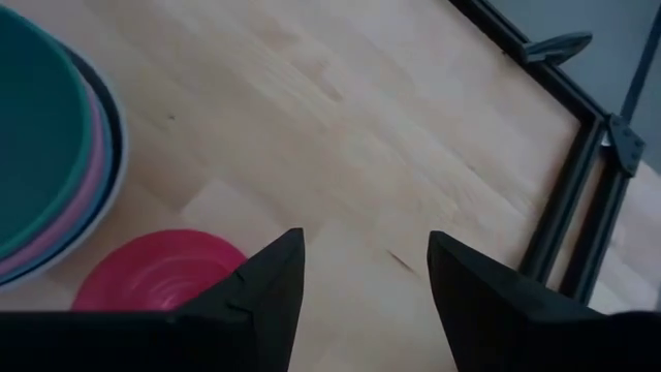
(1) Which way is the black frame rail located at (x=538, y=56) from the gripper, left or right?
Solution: right
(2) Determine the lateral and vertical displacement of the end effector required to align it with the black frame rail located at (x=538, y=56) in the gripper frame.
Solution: right by 24.2 cm and up by 6.4 cm
